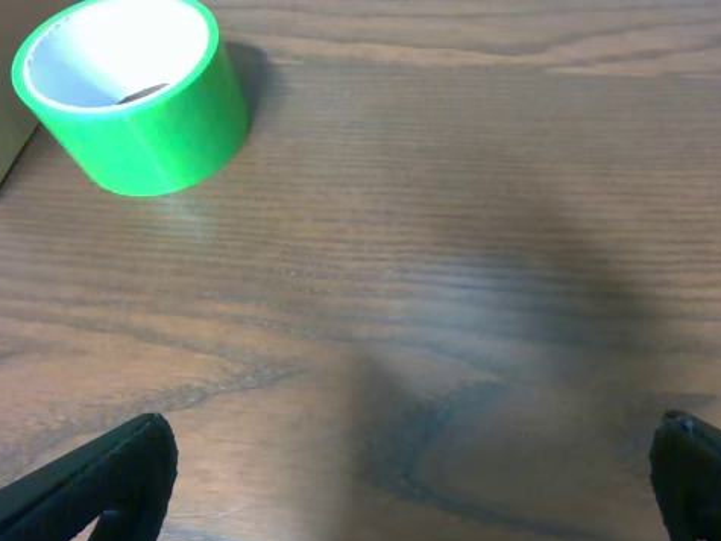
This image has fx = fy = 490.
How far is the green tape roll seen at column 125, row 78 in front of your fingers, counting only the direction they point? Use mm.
Approx. 207 millimetres.
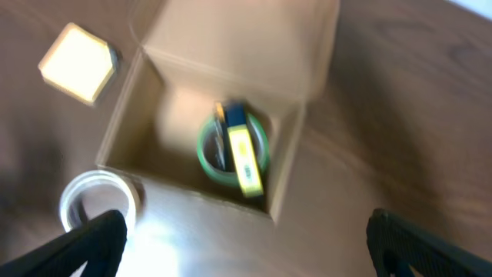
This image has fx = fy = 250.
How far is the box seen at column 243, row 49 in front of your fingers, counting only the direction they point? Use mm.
Approx. 226 millimetres.
